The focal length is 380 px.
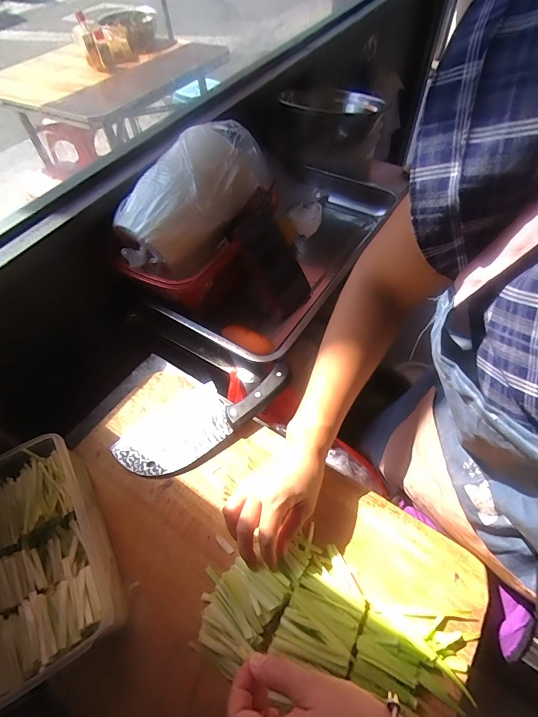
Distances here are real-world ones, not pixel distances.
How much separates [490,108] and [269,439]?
38.9cm

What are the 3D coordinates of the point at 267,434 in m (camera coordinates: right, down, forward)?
(-0.002, 0.099, 0.488)

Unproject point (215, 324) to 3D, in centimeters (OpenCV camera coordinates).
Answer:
(-9.7, -6.2, 68.2)

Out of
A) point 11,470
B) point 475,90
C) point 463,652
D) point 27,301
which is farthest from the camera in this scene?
point 27,301

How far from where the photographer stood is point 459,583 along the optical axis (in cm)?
38.6

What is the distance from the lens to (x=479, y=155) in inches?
7.62

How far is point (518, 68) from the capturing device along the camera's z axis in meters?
0.178

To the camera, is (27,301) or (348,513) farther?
(27,301)

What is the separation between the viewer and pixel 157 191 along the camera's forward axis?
0.503m

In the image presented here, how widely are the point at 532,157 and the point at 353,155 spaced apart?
0.705 metres

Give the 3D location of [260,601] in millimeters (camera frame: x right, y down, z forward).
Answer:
(-8, 239, 368)

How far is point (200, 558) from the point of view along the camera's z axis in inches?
16.24

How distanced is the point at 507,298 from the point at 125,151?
22.62 inches

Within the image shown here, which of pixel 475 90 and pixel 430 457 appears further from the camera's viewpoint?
pixel 430 457

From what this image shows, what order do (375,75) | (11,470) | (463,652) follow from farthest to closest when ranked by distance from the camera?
(375,75) > (11,470) > (463,652)

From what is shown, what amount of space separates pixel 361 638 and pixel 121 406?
394 mm

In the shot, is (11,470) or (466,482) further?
(11,470)

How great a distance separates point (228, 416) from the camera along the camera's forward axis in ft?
1.598

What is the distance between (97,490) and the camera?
1.502ft

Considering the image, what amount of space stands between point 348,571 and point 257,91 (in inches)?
32.06

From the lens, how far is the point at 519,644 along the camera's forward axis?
1.252 ft

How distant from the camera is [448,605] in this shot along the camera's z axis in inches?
14.82

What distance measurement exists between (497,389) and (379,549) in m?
0.253
